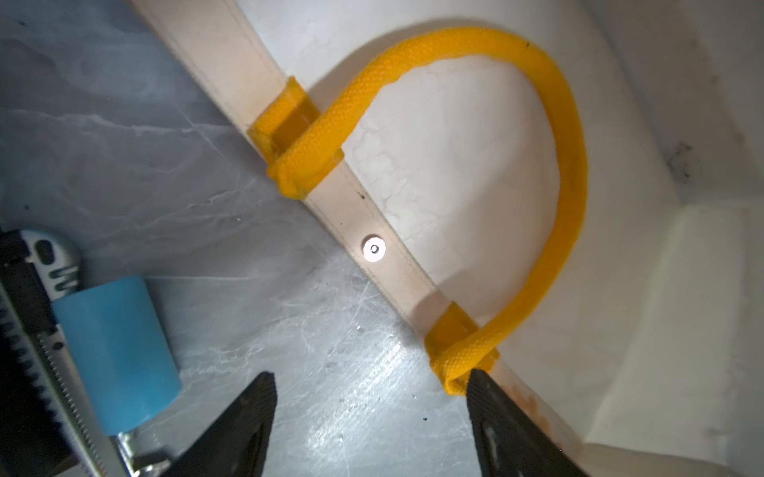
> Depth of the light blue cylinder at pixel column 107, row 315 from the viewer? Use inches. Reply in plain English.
The depth of the light blue cylinder at pixel column 107, row 315 is 4.4 in.
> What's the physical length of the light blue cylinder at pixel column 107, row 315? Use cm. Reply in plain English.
In real life, the light blue cylinder at pixel column 107, row 315 is about 5.8 cm long.
